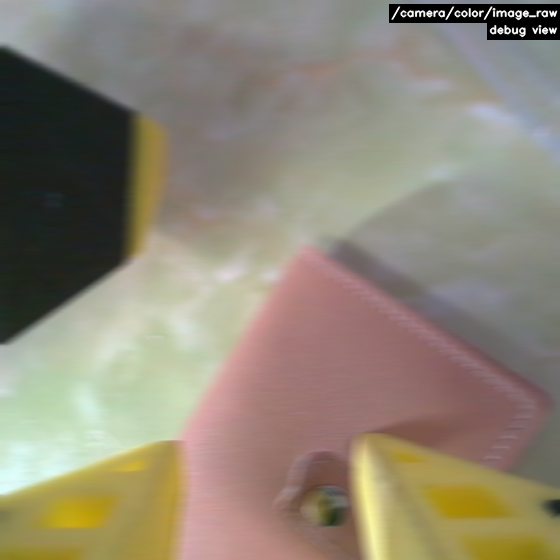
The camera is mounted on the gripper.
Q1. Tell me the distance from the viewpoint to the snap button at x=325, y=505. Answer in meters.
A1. 0.111 meters or so.

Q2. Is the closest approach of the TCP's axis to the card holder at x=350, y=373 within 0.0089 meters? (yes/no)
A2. No.

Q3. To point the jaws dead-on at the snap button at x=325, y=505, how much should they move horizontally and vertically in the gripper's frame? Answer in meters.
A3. I'd say 0.014 meters to the right and 0.024 meters down.

